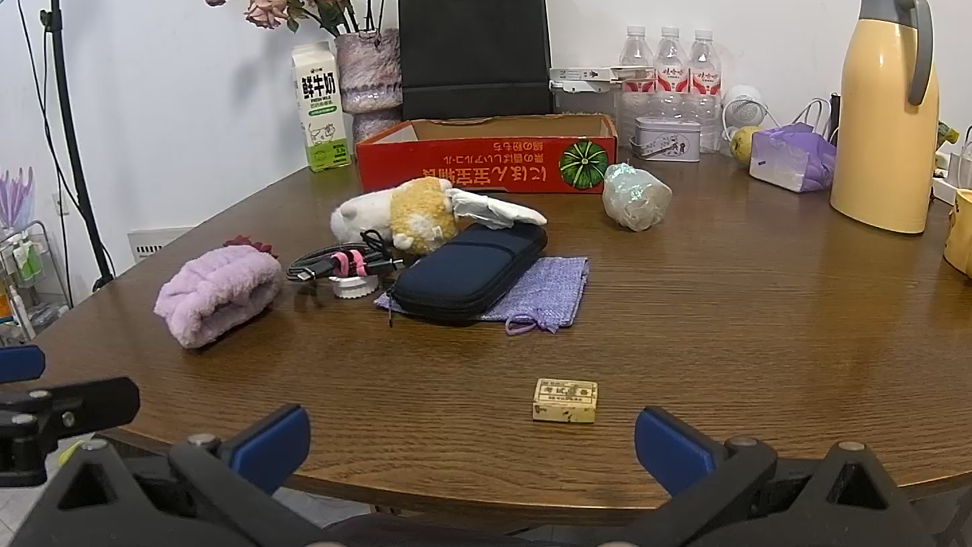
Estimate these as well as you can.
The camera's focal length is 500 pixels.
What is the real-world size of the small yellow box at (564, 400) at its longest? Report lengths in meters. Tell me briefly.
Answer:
Maybe 0.031 m.
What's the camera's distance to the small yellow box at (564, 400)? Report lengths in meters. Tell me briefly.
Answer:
Roughly 0.234 m from the viewpoint.
